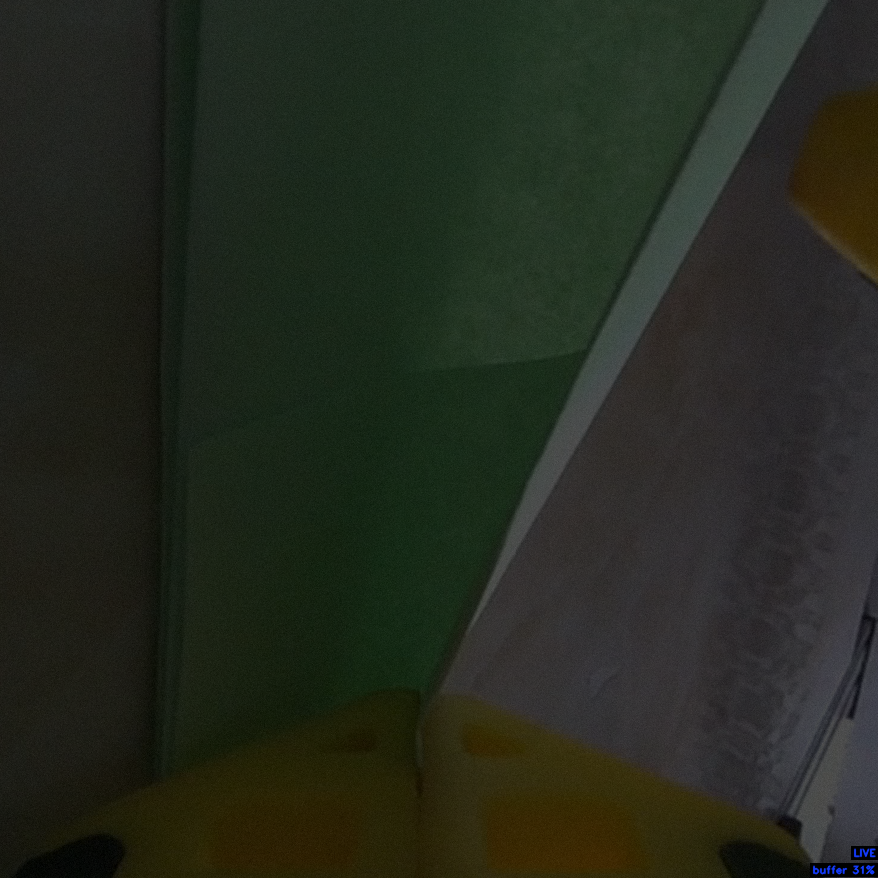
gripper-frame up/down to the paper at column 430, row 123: up: 57 mm
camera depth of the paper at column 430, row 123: 82 mm
